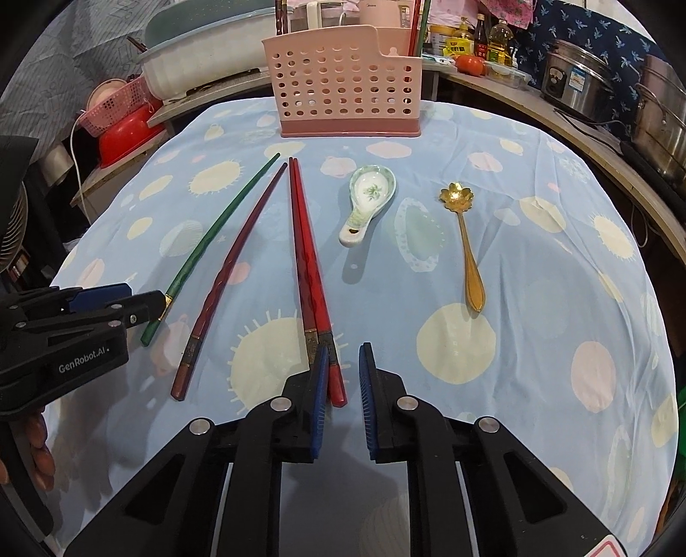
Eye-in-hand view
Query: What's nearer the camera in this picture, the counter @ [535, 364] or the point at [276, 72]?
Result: the counter @ [535, 364]
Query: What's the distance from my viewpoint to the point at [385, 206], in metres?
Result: 0.199 metres
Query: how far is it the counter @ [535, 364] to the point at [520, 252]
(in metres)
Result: 0.084 metres
